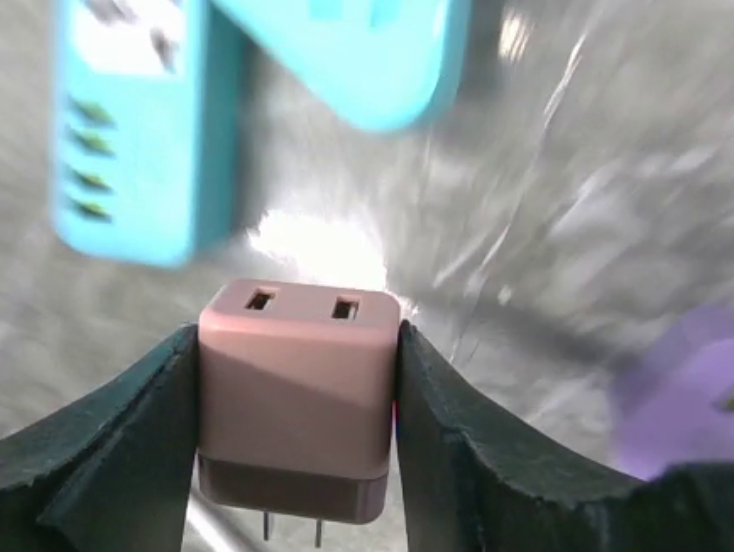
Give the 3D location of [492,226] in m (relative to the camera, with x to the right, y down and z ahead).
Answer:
(0.039, -0.016, 0.213)

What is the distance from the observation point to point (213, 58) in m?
0.202

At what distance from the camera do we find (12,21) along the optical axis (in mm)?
244

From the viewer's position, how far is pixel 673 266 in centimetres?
20.1

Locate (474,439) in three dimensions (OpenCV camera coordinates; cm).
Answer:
(1.3, 2.1, 8.6)

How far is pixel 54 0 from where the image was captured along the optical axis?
23.7 centimetres

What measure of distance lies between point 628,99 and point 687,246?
46 mm

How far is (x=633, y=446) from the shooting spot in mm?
186

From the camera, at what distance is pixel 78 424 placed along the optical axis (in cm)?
8.9

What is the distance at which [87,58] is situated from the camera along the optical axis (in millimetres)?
201

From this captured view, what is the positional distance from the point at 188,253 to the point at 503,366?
10.9 cm

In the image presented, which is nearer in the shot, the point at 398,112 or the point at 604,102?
the point at 398,112

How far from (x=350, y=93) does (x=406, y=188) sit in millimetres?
67

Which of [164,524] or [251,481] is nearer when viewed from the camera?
[164,524]

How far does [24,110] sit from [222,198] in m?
0.096

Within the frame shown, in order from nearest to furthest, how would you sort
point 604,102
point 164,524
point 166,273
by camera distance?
point 164,524 → point 604,102 → point 166,273

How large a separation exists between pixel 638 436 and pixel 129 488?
14.3 centimetres

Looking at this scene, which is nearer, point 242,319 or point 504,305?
point 242,319

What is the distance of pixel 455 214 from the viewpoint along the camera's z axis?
21.5 cm

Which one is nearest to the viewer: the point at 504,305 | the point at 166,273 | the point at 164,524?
the point at 164,524

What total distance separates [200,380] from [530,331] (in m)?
0.121

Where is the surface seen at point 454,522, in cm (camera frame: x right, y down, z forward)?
(1.0, 2.9, 7.9)

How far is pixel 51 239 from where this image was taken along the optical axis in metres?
0.261
